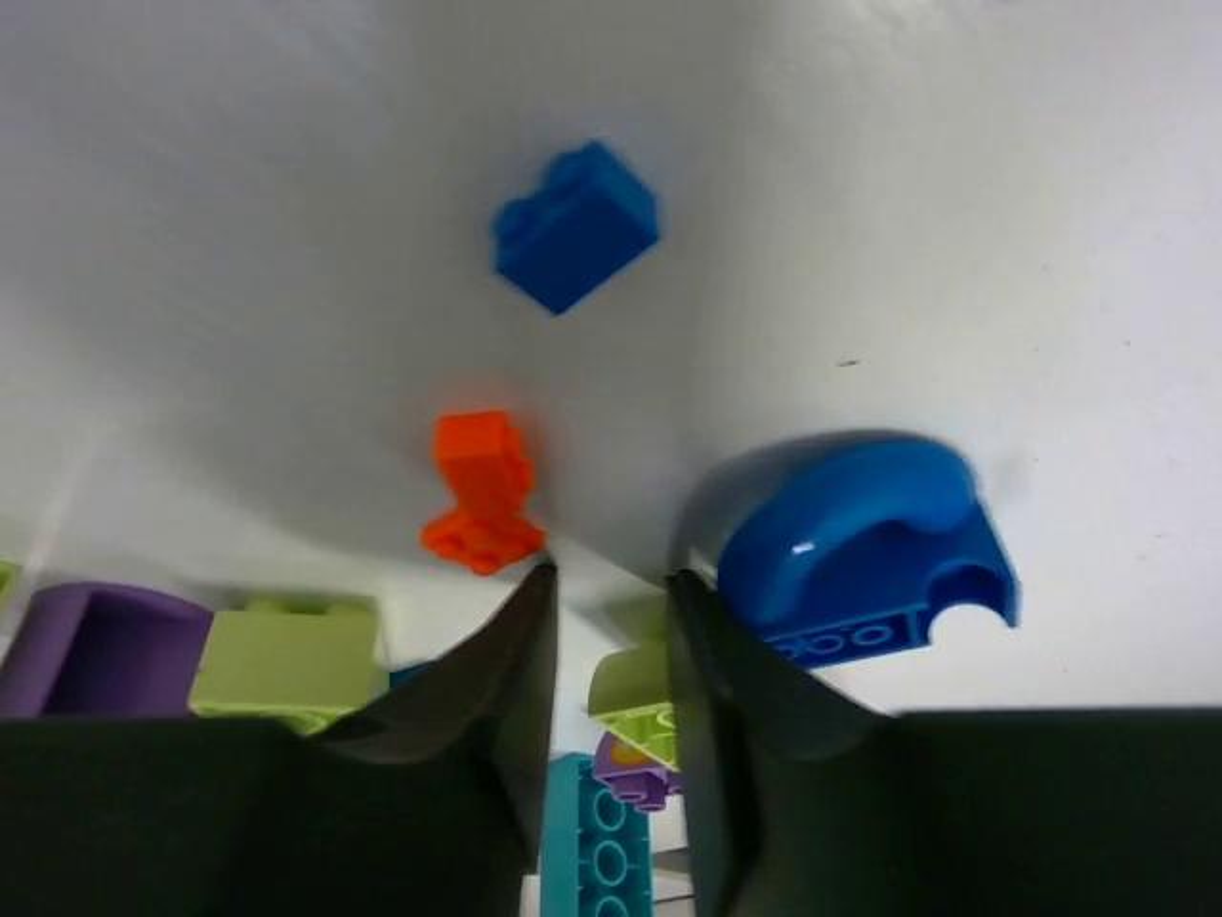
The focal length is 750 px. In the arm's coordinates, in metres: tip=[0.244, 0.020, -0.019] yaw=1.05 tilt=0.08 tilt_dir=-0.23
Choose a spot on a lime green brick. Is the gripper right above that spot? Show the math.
Lime green brick: pixel (631, 688)
Where the gripper would land: (610, 575)
Gap right in the image ≈ 0.003 m
Gap up in the image ≈ -0.015 m
Image right, in the arm's axes = (cos(yaw), sin(yaw)) = (cos(1.05), sin(1.05)) = (0.498, 0.867)
Image up, in the arm's axes = (-sin(yaw), cos(yaw)) = (-0.867, 0.498)
Move = gap right × image right + gap up × image up = 0.003 × (0.498, 0.867) + (-0.015) × (-0.867, 0.498) = (0.014, -0.005) m
New position = tip + move = (0.244, 0.020) + (0.014, -0.005) = (0.258, 0.015) m
Length of the move = √(0.014² + (-0.005)²) = 0.015 m
Lined up (within 0.02 m)? 0.015 < 0.02, so yes
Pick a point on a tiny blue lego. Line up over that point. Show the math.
Tiny blue lego: pixel (587, 224)
Where the gripper would land: (610, 575)
Gap right in the image ≈ -0.001 m
Gap up in the image ≈ 0.086 m
Image right, in the arm's axes = (cos(yaw), sin(yaw)) = (cos(1.05), sin(1.05)) = (0.498, 0.867)
Image up, in the arm's axes = (-sin(yaw), cos(yaw)) = (-0.867, 0.498)
Move = gap right × image right + gap up × image up = -0.001 × (0.498, 0.867) + 0.086 × (-0.867, 0.498) = (-0.075, 0.042) m
New position = tip + move = (0.244, 0.020) + (-0.075, 0.042) = (0.169, 0.062) m
Length of the move = √((-0.075)² + 0.042²) = 0.086 m
Lined up already (within 0.02 m)? 0.086 ≥ 0.02, so no
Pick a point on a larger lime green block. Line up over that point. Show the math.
Larger lime green block: pixel (291, 660)
Where the gripper would land: (610, 575)
Gap right in the image ≈ -0.062 m
Gap up in the image ≈ -0.006 m
Image right, in the arm's axes = (cos(yaw), sin(yaw)) = (cos(1.05), sin(1.05)) = (0.498, 0.867)
Image up, in the arm's axes = (-sin(yaw), cos(yaw)) = (-0.867, 0.498)
Move = gap right × image right + gap up × image up = -0.062 × (0.498, 0.867) + (-0.006) × (-0.867, 0.498) = (-0.026, -0.057) m
New position = tip + move = (0.244, 0.020) + (-0.026, -0.057) = (0.218, -0.037) m
Length of the move = √((-0.026)² + (-0.057)²) = 0.063 m
Lined up already (within 0.02 m)? 0.063 ≥ 0.02, so no
